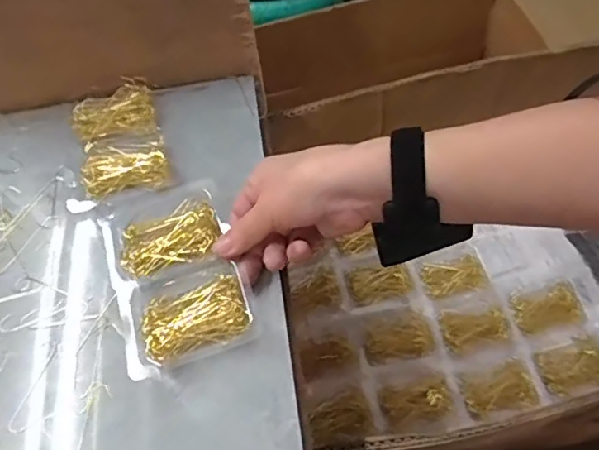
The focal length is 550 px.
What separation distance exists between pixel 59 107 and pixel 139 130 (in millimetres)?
101

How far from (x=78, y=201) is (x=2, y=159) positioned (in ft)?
0.341

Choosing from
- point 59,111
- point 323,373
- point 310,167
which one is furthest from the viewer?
point 323,373

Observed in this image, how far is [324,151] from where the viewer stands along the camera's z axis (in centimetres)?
36.4

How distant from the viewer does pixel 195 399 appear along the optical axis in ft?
1.204

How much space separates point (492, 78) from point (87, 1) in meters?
0.410

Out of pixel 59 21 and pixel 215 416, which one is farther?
pixel 59 21

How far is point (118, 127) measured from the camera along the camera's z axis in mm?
486

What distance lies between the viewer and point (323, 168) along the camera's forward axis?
1.134ft

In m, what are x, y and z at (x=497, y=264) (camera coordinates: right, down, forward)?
(0.239, 0.047, 0.657)

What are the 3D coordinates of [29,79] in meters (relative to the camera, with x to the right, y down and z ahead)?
(-0.246, -0.132, 0.509)

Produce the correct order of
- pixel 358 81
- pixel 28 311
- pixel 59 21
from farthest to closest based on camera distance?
pixel 358 81
pixel 59 21
pixel 28 311

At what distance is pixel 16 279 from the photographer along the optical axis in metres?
0.429

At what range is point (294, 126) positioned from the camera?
59.5 centimetres

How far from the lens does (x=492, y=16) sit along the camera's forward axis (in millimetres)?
1051

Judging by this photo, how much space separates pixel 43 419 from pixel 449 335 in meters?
0.406

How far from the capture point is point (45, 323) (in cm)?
40.6

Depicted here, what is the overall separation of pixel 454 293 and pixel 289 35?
64.6 cm

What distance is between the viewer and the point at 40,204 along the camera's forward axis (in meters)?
0.467

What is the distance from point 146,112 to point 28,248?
14.9cm

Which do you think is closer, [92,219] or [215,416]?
[215,416]

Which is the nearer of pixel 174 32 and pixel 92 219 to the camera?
pixel 92 219

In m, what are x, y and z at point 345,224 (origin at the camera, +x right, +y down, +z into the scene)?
(0.031, 0.000, 0.372)
